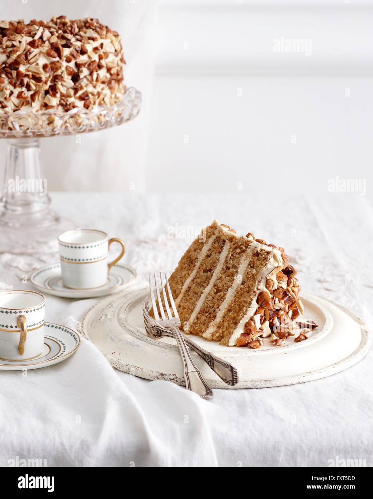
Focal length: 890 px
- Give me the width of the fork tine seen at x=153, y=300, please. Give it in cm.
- 0.4 centimetres
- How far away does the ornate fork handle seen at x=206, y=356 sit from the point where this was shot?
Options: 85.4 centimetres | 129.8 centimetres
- 85.4 centimetres
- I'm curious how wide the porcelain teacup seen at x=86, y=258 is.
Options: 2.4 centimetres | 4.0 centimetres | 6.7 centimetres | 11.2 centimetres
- 6.7 centimetres
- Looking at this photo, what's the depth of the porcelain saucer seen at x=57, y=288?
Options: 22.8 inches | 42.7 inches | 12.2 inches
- 42.7 inches
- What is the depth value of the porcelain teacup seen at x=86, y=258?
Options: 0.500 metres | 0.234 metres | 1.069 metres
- 1.069 metres
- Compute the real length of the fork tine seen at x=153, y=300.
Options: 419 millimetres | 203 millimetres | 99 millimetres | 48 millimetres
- 48 millimetres
